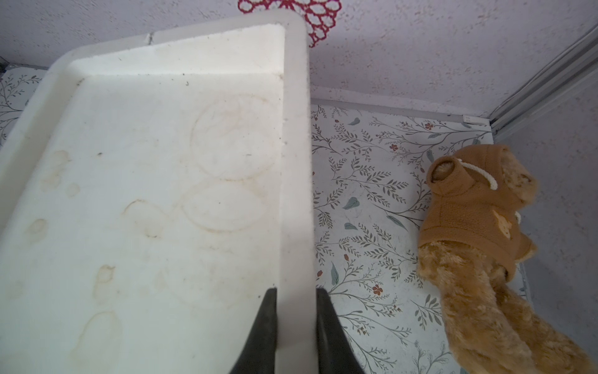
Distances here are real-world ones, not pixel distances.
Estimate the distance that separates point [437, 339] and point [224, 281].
356 mm
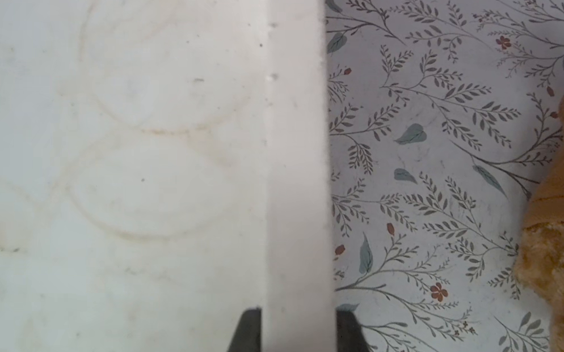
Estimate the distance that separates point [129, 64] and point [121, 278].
61 mm
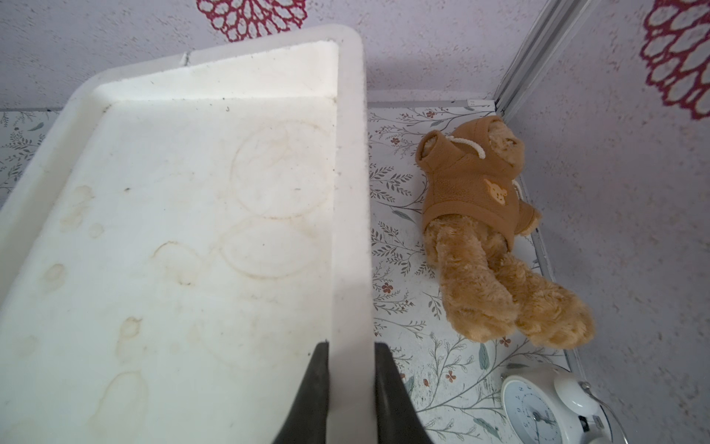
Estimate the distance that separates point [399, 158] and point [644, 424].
436 mm
